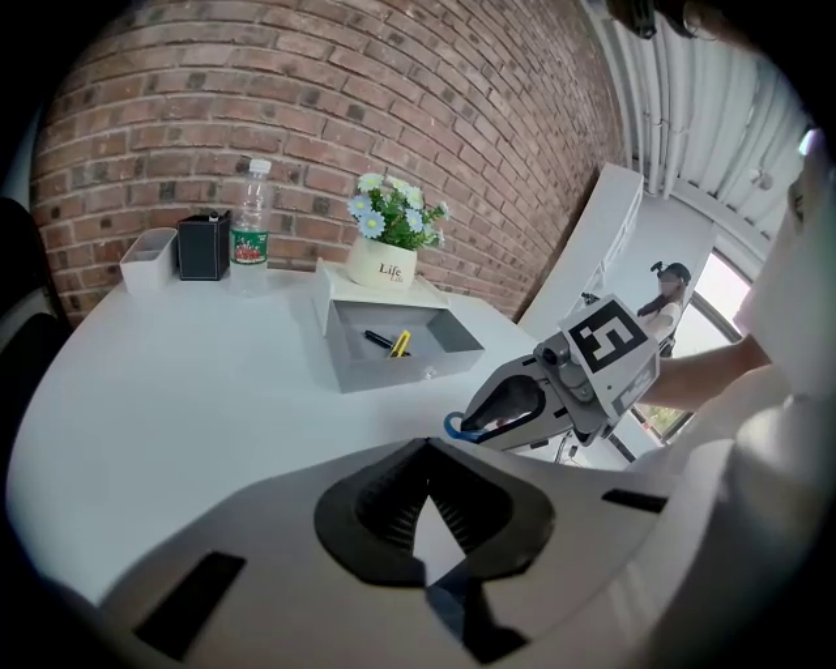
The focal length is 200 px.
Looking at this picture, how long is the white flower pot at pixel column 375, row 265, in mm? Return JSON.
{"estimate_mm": 116}
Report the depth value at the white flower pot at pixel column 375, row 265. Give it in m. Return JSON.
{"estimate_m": 0.305}
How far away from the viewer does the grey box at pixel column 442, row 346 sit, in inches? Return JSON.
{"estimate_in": 15.4}
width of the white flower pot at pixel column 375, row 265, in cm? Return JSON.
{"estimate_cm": 7.1}
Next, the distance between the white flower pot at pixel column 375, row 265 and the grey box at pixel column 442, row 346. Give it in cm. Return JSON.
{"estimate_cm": 19.8}
